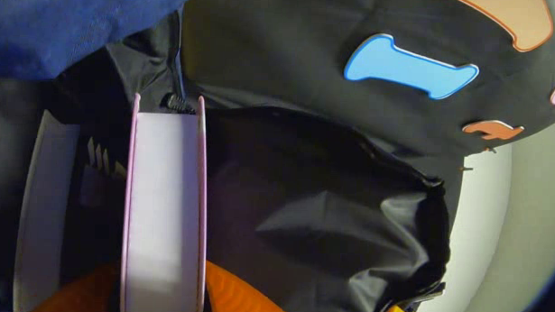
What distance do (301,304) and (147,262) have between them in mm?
122

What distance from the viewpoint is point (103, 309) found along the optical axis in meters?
0.08

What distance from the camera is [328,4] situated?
0.36 m

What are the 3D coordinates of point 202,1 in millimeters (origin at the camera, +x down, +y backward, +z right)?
(-256, -356, -91)

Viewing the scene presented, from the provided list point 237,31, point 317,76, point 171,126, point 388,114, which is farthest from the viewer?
point 388,114

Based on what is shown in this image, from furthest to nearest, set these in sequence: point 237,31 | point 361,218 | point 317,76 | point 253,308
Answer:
point 317,76
point 237,31
point 361,218
point 253,308

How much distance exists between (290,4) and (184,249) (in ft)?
1.27

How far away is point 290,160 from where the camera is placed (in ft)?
0.74

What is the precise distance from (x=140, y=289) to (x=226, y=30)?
17.32 inches

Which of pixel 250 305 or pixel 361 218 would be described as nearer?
pixel 250 305

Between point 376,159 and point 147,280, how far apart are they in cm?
19.5

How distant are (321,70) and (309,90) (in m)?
0.08

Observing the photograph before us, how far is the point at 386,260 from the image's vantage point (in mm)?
193

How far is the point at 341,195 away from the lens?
0.709 ft

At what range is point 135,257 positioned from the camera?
0.324ft

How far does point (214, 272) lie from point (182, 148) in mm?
69

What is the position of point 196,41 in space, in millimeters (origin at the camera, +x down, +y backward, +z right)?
(-226, -452, -130)

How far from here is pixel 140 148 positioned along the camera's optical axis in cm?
11.6

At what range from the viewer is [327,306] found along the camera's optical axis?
0.18 m

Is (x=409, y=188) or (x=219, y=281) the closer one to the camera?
(x=219, y=281)

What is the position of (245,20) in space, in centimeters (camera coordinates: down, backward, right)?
(-23.4, -39.9, -3.4)

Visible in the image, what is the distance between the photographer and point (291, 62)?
51.5 centimetres
